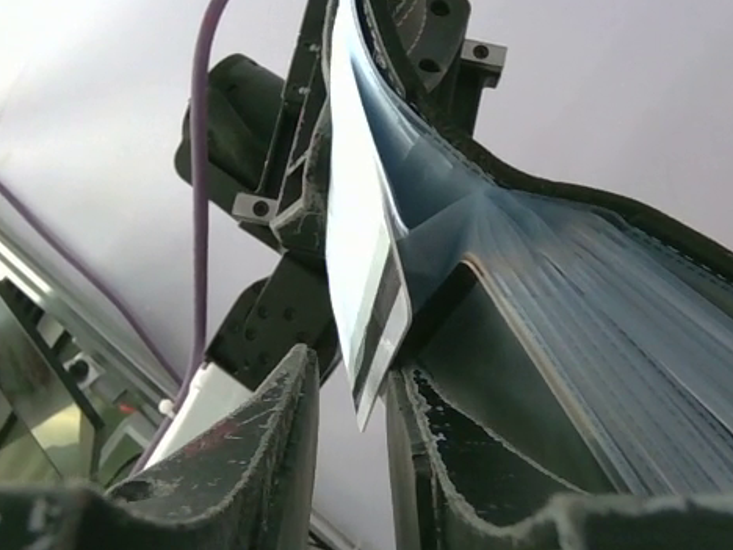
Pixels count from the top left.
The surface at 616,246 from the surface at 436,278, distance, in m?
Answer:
0.029 meters
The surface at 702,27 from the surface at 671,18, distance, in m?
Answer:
0.026 meters
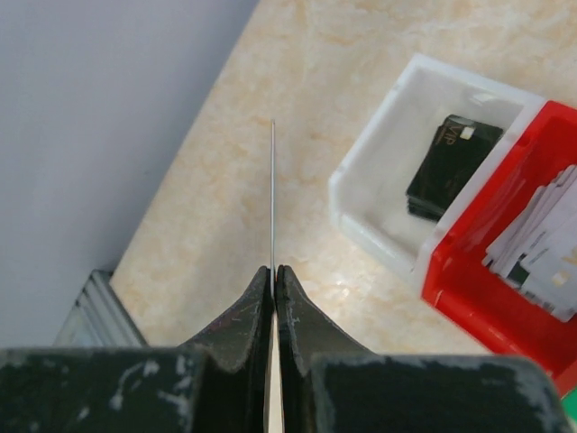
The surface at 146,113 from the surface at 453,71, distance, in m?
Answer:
0.493 meters
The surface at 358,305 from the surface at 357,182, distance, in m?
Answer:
0.130 meters
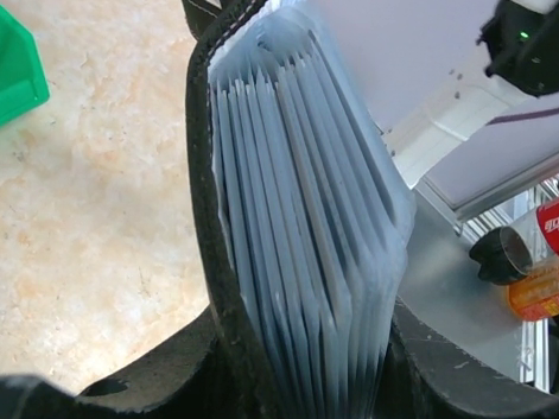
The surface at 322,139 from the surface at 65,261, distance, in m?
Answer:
0.467 meters
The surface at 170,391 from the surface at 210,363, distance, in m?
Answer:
0.017 meters
